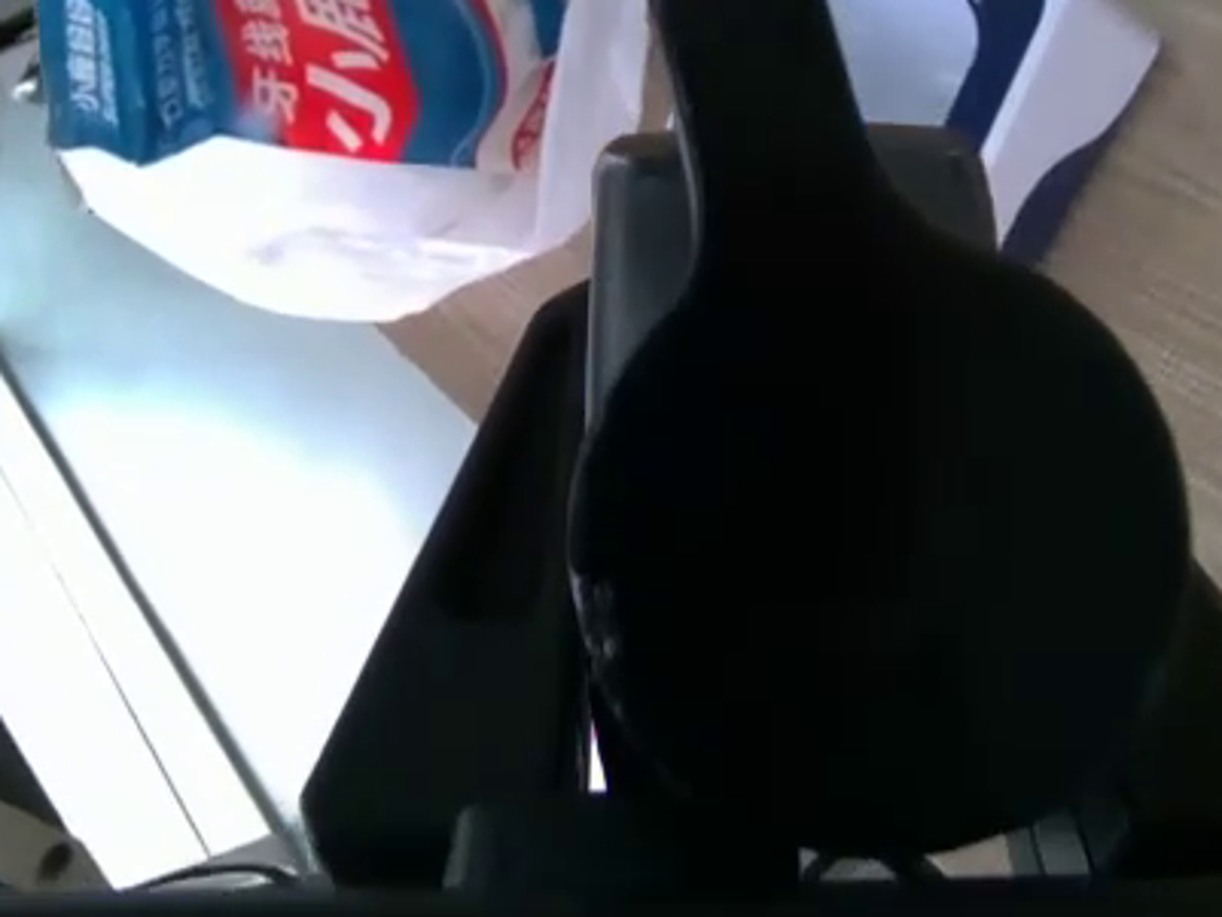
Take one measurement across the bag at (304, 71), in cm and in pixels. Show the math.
Real size ~ 16.1 cm
Edge pixels: (47, 71), (644, 71)
Size in pixels = 644 - 47 = 597 px
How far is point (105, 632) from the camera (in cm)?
218.2
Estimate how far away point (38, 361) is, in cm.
250.2
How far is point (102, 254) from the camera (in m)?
2.29
